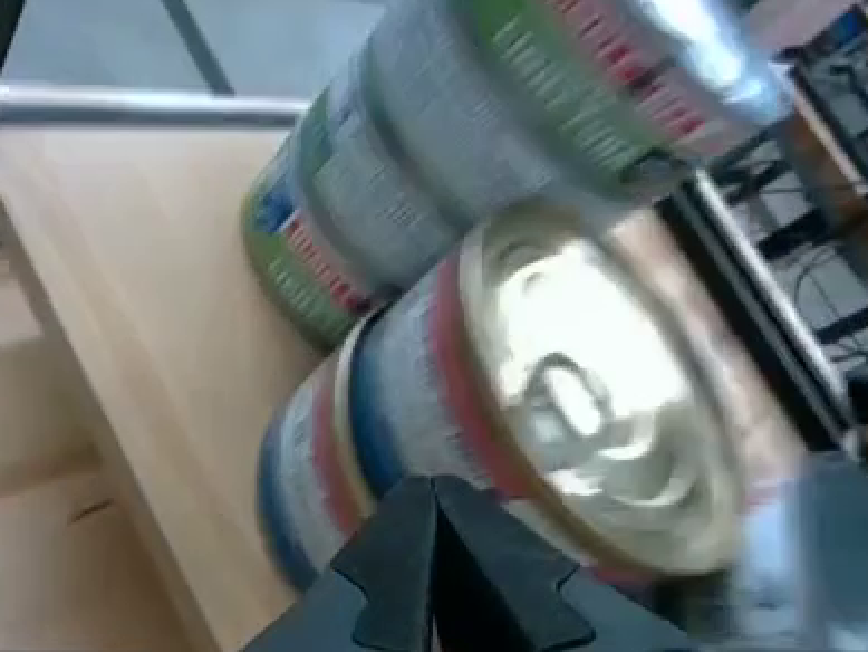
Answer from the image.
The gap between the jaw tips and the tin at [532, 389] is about 5 centimeters.
